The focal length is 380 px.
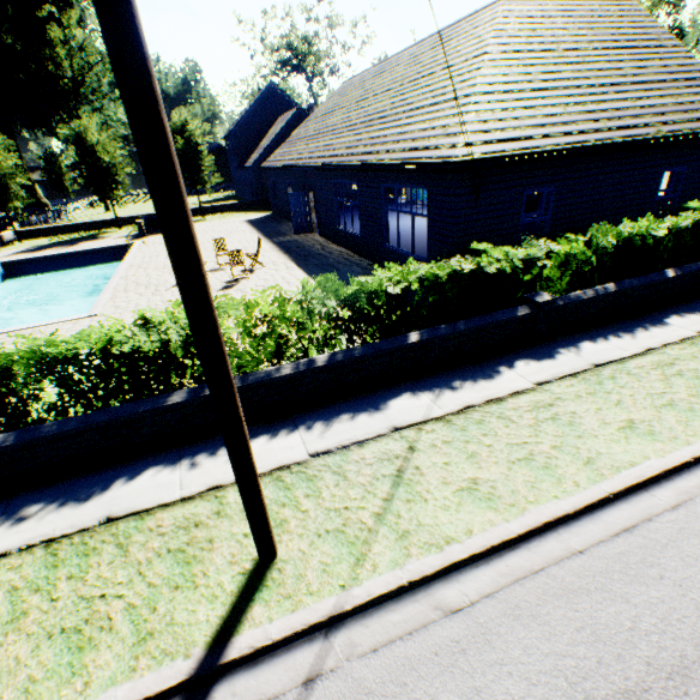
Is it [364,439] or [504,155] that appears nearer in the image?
[364,439]

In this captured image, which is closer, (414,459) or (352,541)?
(352,541)

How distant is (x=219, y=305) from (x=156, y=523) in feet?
11.0

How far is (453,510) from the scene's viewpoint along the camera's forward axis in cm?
445

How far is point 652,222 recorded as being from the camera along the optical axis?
29.7 ft

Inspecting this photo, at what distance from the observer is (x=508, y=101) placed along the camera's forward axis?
405 inches

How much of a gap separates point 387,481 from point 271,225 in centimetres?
2370

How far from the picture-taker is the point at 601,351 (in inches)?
293

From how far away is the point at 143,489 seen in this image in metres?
5.08

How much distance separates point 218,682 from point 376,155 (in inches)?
526

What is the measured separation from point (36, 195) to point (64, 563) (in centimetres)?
6795

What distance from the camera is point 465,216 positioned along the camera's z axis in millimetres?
9830

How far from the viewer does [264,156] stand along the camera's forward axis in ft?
119

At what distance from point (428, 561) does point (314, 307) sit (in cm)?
429

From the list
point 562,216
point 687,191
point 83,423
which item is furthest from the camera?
point 687,191

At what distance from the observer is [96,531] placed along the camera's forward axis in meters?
4.50

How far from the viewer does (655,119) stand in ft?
36.4

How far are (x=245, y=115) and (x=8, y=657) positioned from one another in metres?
49.1

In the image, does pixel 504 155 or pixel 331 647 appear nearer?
pixel 331 647

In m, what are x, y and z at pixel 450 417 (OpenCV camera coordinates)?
(1.54, 1.06, 5.97)

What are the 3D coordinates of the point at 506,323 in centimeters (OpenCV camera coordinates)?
(304, -52, 760)

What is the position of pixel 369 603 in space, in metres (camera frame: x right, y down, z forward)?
(0.19, 2.44, 3.63)

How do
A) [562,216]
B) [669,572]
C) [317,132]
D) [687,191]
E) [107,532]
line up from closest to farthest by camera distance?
[669,572] < [107,532] < [562,216] < [687,191] < [317,132]
